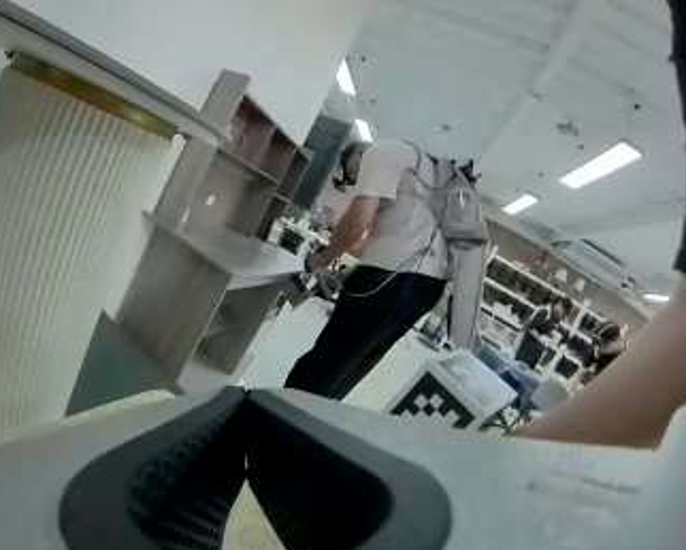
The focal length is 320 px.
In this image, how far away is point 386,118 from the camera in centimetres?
474.9

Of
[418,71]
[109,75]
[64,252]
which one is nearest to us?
[109,75]

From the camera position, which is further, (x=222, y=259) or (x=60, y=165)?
(x=222, y=259)

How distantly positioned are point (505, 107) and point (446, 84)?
655mm

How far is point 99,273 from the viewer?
0.40 meters

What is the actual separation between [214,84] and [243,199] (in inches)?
27.39

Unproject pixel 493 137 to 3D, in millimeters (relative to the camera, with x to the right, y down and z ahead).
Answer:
(1881, -1575, 3736)

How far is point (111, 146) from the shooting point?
300 millimetres

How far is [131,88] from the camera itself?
23.8 centimetres

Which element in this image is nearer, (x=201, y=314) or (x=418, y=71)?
(x=201, y=314)

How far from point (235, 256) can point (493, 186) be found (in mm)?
5064

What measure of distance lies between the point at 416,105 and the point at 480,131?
85.1cm

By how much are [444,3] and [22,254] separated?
2943mm

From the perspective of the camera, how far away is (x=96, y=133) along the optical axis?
0.907 feet

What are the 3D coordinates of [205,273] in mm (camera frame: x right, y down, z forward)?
(-455, 3, 1013)

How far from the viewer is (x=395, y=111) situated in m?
4.36

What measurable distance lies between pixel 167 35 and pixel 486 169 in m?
4.95

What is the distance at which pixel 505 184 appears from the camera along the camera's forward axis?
16.042 feet

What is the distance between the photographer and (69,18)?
0.40m

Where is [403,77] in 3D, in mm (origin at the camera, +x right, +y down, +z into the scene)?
(799, -2187, 3370)

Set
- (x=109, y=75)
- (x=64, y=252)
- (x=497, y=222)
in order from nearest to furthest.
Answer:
(x=109, y=75), (x=64, y=252), (x=497, y=222)

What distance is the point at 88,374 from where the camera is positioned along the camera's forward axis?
727mm

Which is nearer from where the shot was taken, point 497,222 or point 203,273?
point 203,273
